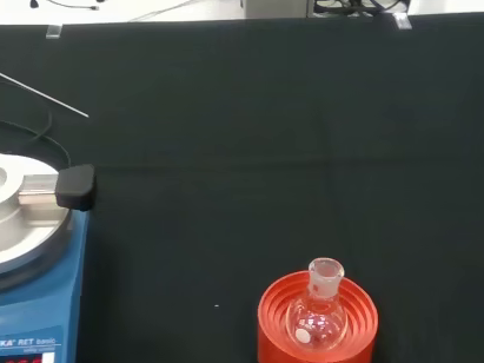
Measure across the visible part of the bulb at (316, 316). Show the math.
Real size ~ 7.1 cm
Edges: (316, 259), (316, 350)
Apparent size = 350 - 259 = 91 px
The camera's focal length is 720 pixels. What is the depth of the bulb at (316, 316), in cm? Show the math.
Distance from the camera = focal length * real size / apparent size = 720 * 7.1 / 91 = 56.2 cm
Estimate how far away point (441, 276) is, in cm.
67.1
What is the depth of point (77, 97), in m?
0.896
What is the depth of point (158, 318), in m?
0.630
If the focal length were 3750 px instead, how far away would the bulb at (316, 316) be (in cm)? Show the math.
Distance from the camera = focal length * real size / apparent size = 3750 * 7.1 / 91 = 292.6 cm
